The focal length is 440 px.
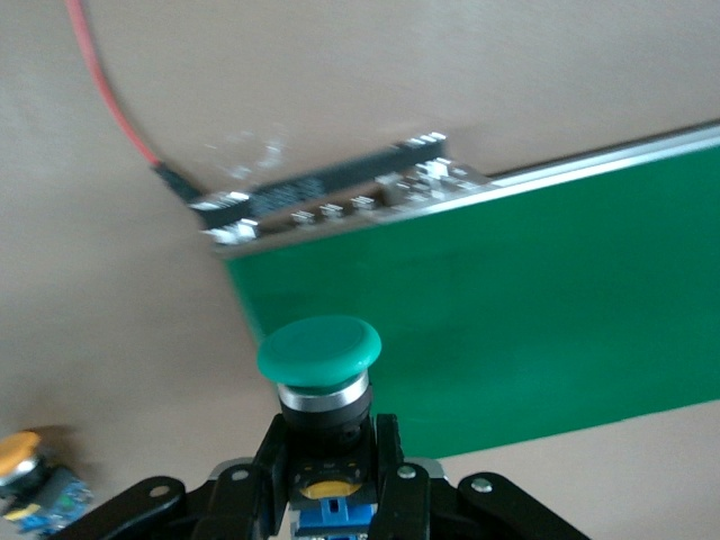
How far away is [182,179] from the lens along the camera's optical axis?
0.837 ft

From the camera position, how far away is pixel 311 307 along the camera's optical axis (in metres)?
0.216

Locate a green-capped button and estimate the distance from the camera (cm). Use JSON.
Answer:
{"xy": [320, 351], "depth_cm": 13.0}

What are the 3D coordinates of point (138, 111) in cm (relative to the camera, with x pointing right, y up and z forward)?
(-12.5, 9.0, 24.0)

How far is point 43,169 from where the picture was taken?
25.0 centimetres

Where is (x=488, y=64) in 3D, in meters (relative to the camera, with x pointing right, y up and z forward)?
(0.069, 0.115, 0.238)

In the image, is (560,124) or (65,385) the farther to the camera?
(65,385)

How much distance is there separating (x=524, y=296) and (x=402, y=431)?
101mm

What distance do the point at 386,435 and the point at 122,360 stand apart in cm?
24.0

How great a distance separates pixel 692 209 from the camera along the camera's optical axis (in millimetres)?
200

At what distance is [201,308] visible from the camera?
0.953ft

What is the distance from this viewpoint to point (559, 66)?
240 millimetres

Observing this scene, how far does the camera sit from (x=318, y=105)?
0.796 ft

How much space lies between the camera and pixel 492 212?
19.9 centimetres

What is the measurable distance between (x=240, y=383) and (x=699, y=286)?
0.285 meters

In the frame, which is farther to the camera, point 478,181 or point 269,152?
point 269,152

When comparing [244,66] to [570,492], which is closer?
[244,66]

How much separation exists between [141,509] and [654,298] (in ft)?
0.766
